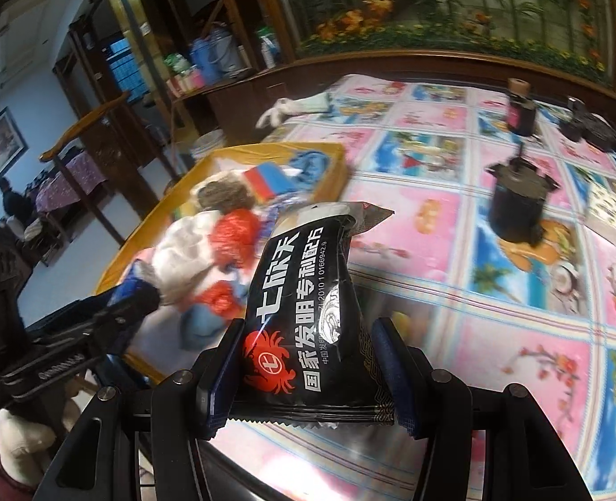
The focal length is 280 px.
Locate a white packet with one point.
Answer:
(606, 206)

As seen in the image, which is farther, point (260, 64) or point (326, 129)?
point (260, 64)

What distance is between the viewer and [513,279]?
188mm

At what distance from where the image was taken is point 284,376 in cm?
9.1

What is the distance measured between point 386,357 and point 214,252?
218mm

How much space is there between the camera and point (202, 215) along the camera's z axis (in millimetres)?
294

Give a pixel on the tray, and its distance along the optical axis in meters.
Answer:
(334,170), 0.293 meters

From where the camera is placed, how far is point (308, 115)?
1.635 ft

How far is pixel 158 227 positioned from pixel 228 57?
1.529 m

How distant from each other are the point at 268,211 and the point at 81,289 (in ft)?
7.471

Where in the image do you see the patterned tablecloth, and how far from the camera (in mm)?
(508, 305), 176 mm

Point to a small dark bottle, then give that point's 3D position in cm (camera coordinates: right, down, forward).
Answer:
[520,108], at (33.4, -22.6, 29.3)

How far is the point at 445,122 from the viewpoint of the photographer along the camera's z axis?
390mm

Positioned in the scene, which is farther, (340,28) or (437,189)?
(340,28)

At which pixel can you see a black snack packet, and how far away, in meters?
[307, 318], 0.097 meters

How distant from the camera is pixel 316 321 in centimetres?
9.6

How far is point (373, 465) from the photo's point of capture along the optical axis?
132mm

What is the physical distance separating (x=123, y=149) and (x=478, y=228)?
113.8 cm

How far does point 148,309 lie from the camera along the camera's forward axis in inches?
6.90

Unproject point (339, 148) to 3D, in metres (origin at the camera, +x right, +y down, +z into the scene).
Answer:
(0.038, -0.123, 0.316)

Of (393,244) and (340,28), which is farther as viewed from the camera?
(340,28)

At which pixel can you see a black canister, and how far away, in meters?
[519,202], 0.179 meters

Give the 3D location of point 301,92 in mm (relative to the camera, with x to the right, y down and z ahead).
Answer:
(-41, -909, 1401)
